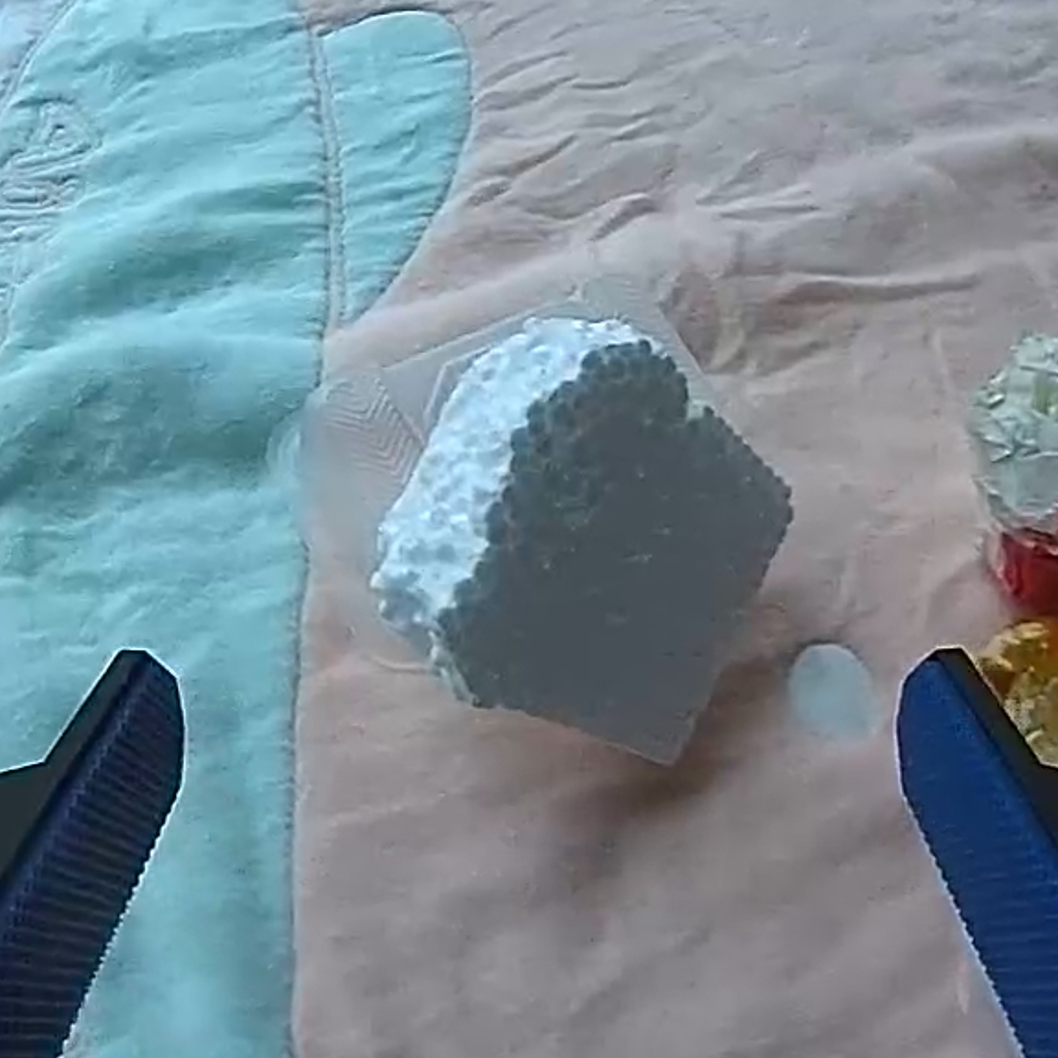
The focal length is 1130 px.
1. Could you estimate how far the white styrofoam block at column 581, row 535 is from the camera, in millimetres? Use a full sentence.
The camera sees the white styrofoam block at column 581, row 535 at a depth of 178 millimetres.
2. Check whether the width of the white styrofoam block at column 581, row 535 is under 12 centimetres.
yes
